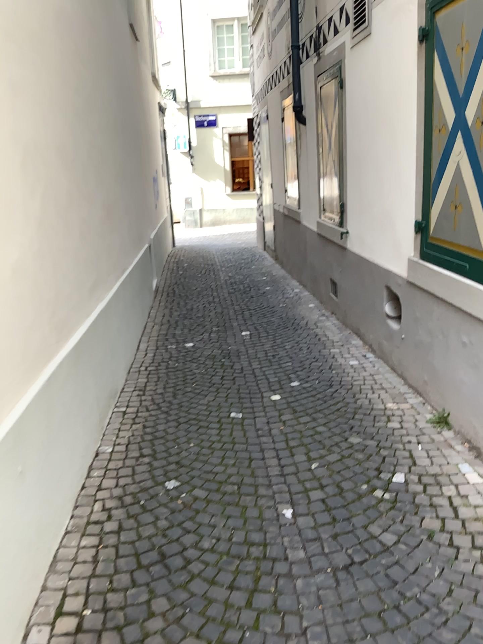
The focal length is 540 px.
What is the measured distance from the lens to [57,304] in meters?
2.55

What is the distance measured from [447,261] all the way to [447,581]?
1.75 m

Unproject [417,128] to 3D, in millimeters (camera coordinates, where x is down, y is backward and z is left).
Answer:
(-1153, -3314, -1094)

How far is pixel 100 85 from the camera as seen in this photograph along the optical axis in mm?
4070

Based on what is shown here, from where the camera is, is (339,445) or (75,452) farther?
(339,445)

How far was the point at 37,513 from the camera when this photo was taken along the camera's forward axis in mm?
2055

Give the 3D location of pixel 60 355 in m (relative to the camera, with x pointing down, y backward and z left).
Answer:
(0.18, -2.48, 0.83)

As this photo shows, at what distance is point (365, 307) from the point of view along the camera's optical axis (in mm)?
4816

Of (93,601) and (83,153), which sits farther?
(83,153)

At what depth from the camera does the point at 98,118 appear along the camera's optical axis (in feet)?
12.8

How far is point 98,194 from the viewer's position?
3.69 meters

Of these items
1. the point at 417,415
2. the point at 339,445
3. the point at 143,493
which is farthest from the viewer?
the point at 417,415

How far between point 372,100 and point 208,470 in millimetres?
3006

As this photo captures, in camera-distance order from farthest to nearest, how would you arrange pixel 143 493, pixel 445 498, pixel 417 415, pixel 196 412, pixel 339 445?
1. pixel 196 412
2. pixel 417 415
3. pixel 339 445
4. pixel 143 493
5. pixel 445 498

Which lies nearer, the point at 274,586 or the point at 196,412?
the point at 274,586

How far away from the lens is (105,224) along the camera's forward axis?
12.8 ft

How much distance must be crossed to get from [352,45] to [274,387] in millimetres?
2921

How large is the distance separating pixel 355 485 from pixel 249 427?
0.88 metres

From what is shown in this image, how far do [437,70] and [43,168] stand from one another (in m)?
2.13

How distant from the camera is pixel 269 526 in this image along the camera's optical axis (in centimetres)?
242

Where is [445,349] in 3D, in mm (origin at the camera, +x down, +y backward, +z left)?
(208, -3205, -1223)

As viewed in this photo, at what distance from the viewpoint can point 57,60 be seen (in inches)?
110

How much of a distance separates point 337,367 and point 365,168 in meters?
1.67
